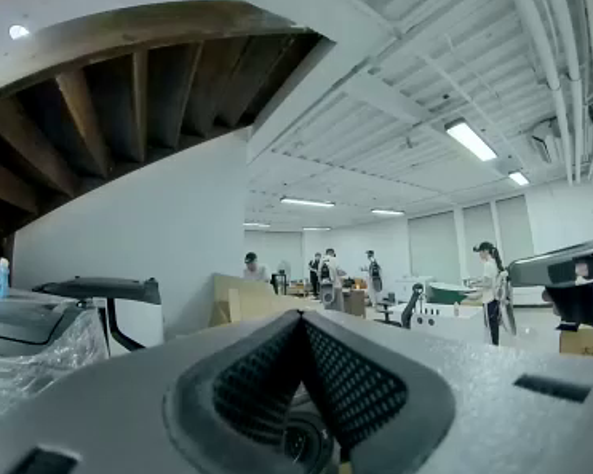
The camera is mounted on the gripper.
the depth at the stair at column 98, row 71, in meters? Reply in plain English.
The stair at column 98, row 71 is at a depth of 0.621 meters.

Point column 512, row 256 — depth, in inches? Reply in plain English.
Measured from the camera, point column 512, row 256 is 171.3 inches away.

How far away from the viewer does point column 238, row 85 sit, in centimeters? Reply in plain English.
The camera sees point column 238, row 85 at a depth of 134.9 centimeters.

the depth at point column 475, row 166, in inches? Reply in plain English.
Point column 475, row 166 appears at a camera distance of 125.8 inches.

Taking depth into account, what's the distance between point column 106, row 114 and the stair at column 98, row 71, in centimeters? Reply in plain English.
A string stretched from point column 106, row 114 to the stair at column 98, row 71 would measure 32.5 centimeters.

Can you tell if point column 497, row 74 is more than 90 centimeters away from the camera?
yes

